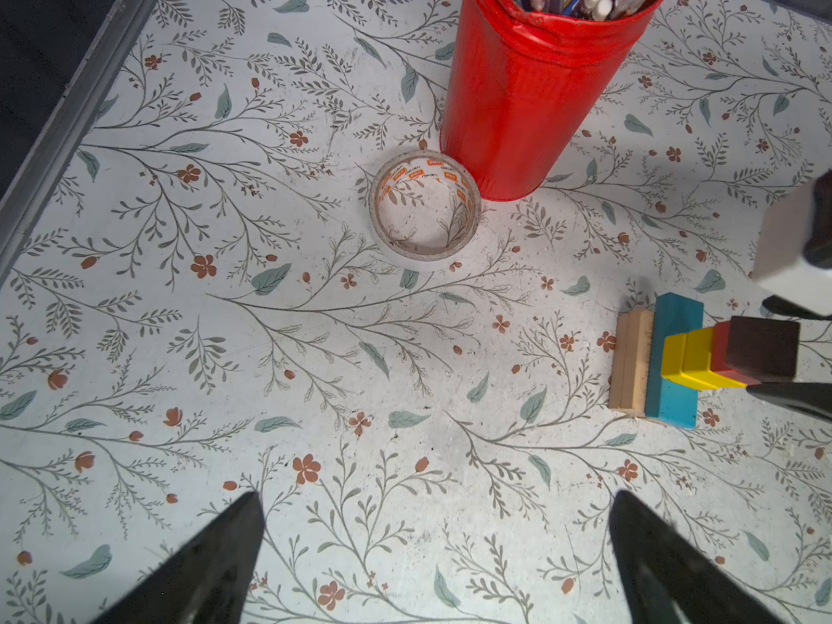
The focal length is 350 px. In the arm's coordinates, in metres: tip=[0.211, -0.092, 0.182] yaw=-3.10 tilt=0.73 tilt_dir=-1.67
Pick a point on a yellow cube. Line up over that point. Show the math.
Yellow cube: pixel (697, 360)
Going straight down, the gripper lands at: (402, 448)
Error right in the image ≈ 0.184 m
Error up in the image ≈ 0.053 m
Image right, in the arm's axes = (cos(yaw), sin(yaw)) = (cos(-3.10), sin(-3.10)) = (-0.999, -0.042)
Image up, in the arm's axes = (-sin(yaw), cos(yaw)) = (0.042, -0.999)
Move = error right × image right + error up × image up = 0.184 × (-0.999, -0.042) + 0.053 × (0.042, -0.999) = (-0.182, -0.061) m
Goal = tip + move = (0.211, -0.092) + (-0.182, -0.061) = (0.029, -0.153) m
Length of the move = √((-0.182)² + (-0.061)²) = 0.192 m
Already lined up (within 0.02 m)? 0.192 ≥ 0.02, so no
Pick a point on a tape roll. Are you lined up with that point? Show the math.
Tape roll: pixel (423, 193)
Going straight down, the gripper lands at: (402, 448)
Error right in the image ≈ 0.015 m
Error up in the image ≈ 0.198 m
Image right, in the arm's axes = (cos(yaw), sin(yaw)) = (cos(-3.10), sin(-3.10)) = (-0.999, -0.042)
Image up, in the arm's axes = (-sin(yaw), cos(yaw)) = (0.042, -0.999)
Move = error right × image right + error up × image up = 0.015 × (-0.999, -0.042) + 0.198 × (0.042, -0.999) = (-0.007, -0.198) m
Goal = tip + move = (0.211, -0.092) + (-0.007, -0.198) = (0.204, -0.290) m
Length of the move = √((-0.007)² + (-0.198)²) = 0.198 m
Lined up (within 0.02 m)? 0.198 ≥ 0.02, so no
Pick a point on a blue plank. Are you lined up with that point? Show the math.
Blue plank: pixel (672, 401)
Going straight down, the gripper lands at: (402, 448)
Error right in the image ≈ 0.188 m
Error up in the image ≈ 0.029 m
Image right, in the arm's axes = (cos(yaw), sin(yaw)) = (cos(-3.10), sin(-3.10)) = (-0.999, -0.042)
Image up, in the arm's axes = (-sin(yaw), cos(yaw)) = (0.042, -0.999)
Move = error right × image right + error up × image up = 0.188 × (-0.999, -0.042) + 0.029 × (0.042, -0.999) = (-0.187, -0.037) m
Goal = tip + move = (0.211, -0.092) + (-0.187, -0.037) = (0.024, -0.129) m
Length of the move = √((-0.187)² + (-0.037)²) = 0.191 m
Lined up (within 0.02 m)? 0.191 ≥ 0.02, so no
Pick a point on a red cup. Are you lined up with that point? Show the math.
Red cup: pixel (534, 63)
Going straight down, the gripper lands at: (402, 448)
Error right in the image ≈ 0.062 m
Error up in the image ≈ 0.195 m
Image right, in the arm's axes = (cos(yaw), sin(yaw)) = (cos(-3.10), sin(-3.10)) = (-0.999, -0.042)
Image up, in the arm's axes = (-sin(yaw), cos(yaw)) = (0.042, -0.999)
Move = error right × image right + error up × image up = 0.062 × (-0.999, -0.042) + 0.195 × (0.042, -0.999) = (-0.054, -0.197) m
Goal = tip + move = (0.211, -0.092) + (-0.054, -0.197) = (0.157, -0.289) m
Length of the move = √((-0.054)² + (-0.197)²) = 0.204 m
Lined up (within 0.02 m)? 0.204 ≥ 0.02, so no
